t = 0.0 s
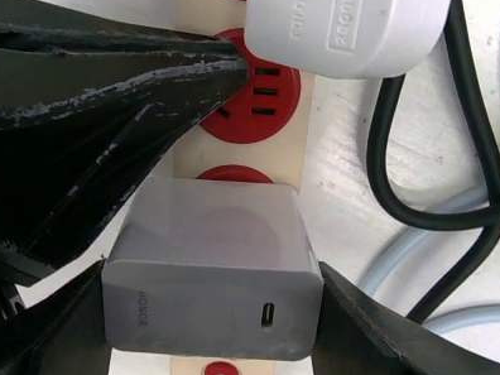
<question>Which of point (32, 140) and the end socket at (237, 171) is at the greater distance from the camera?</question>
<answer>Probably the end socket at (237, 171).</answer>
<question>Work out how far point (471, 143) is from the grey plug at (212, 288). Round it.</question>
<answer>It's about 13 centimeters.</answer>
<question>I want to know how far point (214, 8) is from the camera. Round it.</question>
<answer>The camera is 15 centimeters from point (214, 8).</answer>
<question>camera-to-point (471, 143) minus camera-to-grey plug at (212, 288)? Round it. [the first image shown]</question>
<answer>My estimate is 8 centimeters.</answer>
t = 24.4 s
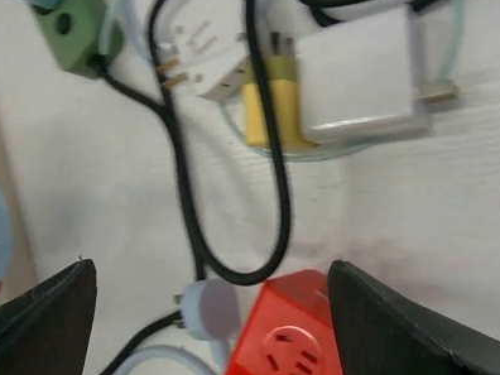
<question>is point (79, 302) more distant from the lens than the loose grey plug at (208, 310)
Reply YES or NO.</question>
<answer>NO</answer>
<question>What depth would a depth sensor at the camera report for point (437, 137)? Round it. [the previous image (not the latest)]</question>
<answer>20 centimeters, roughly.</answer>
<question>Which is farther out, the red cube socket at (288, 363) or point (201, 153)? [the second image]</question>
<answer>That would be point (201, 153).</answer>
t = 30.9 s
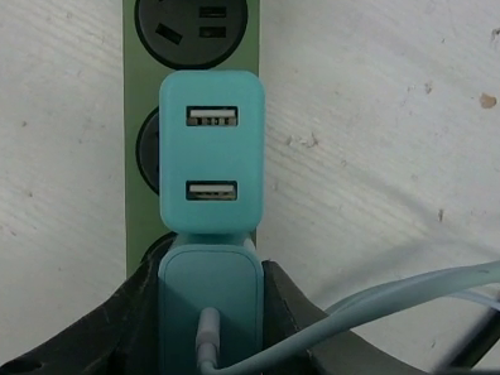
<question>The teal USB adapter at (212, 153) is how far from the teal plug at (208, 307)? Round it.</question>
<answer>Estimated: 4 centimeters.</answer>
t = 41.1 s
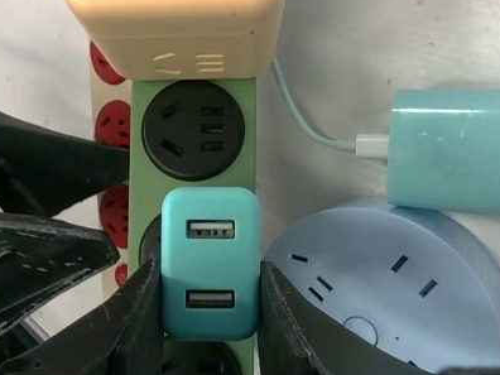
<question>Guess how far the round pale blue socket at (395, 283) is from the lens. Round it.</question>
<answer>18 centimeters.</answer>
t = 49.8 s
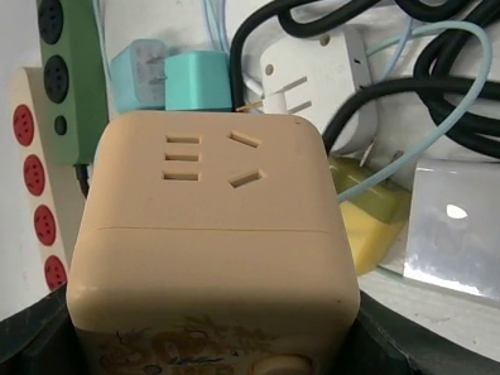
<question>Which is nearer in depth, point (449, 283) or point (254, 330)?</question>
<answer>Point (254, 330), I think.</answer>
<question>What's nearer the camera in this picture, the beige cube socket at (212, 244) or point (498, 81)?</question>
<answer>The beige cube socket at (212, 244).</answer>
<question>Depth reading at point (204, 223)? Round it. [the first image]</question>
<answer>It's about 14 centimeters away.</answer>
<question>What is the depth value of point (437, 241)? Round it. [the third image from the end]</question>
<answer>20 centimeters.</answer>
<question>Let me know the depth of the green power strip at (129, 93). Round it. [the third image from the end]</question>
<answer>Depth: 16 centimeters.</answer>
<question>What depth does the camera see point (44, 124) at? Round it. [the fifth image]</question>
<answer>It's 41 centimeters away.</answer>
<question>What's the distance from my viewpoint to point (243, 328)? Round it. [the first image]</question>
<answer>Looks like 12 centimeters.</answer>
